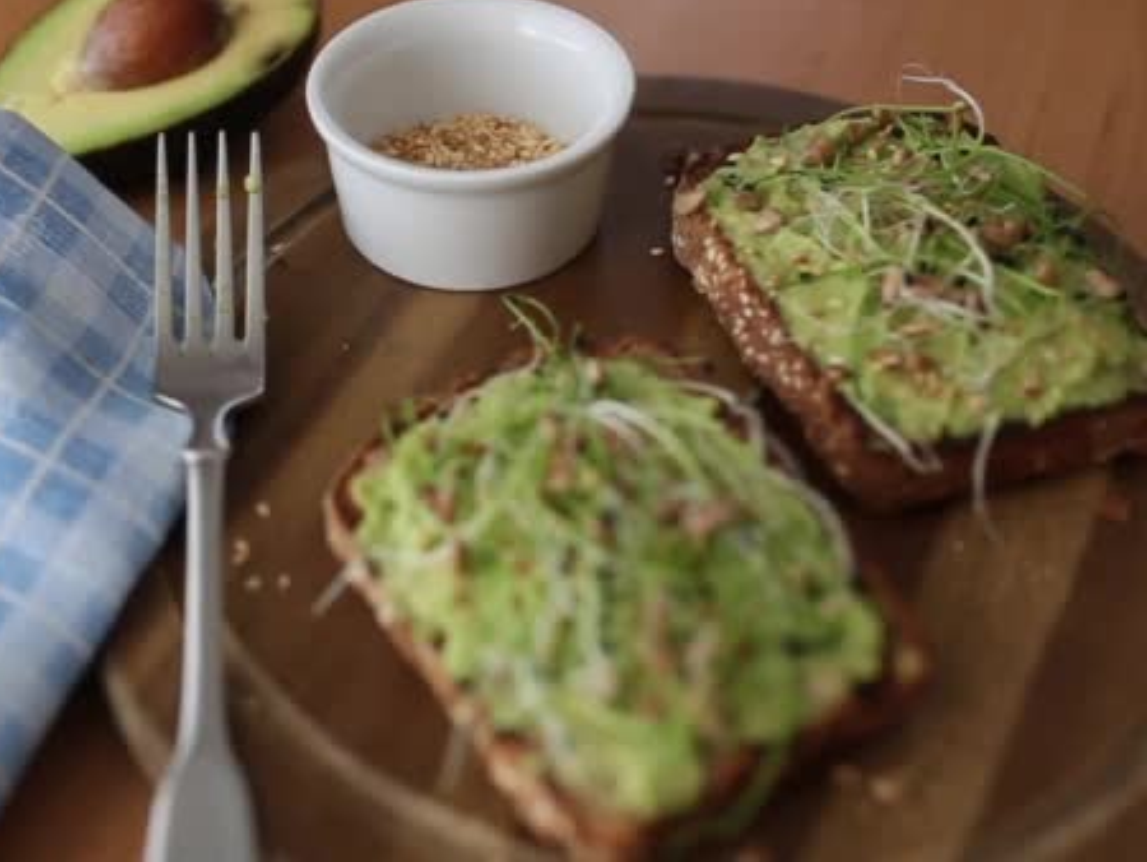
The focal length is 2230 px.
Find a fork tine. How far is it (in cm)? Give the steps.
Position in the image: (256, 251)
Opposite edges: (253, 350), (256, 133)
Size in the image = √((256 − 253)² + (350 − 133)²) = 217 px
True size ≈ 4.9 cm
Depth = focal length × true size / size in the image = 2230 × 4.9 / 217 = 50.4 cm
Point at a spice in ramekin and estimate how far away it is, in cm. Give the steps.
Position in the image: (470, 144)
Opposite edges: (373, 144), (559, 141)
Size in the image = √((559 − 373)² + (144 − 141)²) = 186 px
True size ≈ 4.6 cm
Depth = focal length × true size / size in the image = 2230 × 4.6 / 186 = 55.2 cm
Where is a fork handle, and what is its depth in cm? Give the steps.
Position in the image: (202, 600)
Opposite edges: (202, 743), (205, 447)
Size in the image = √((205 − 202)² + (743 − 447)²) = 296 px
True size ≈ 5.9 cm
Depth = focal length × true size / size in the image = 2230 × 5.9 / 296 = 44.4 cm
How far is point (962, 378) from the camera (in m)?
0.470
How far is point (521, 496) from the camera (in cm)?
43.6
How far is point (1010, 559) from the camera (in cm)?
46.7
